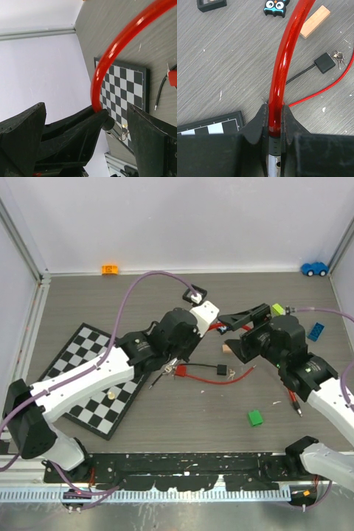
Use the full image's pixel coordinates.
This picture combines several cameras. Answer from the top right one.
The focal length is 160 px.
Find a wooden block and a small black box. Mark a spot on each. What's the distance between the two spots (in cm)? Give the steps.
Wooden block: pixel (315, 16), depth ≈ 34.1 cm
Small black box: pixel (325, 62), depth ≈ 32.7 cm
Difference across the image ≈ 10.3 cm
Depth difference = 34.1 − 32.7 = 1.4 cm
Straight-line distance = √(difference across the image² + depth difference²) = √(10.3² + 1.4²) = 10.4 cm
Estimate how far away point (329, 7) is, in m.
0.350
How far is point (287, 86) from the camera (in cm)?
35.6
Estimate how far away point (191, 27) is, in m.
0.408
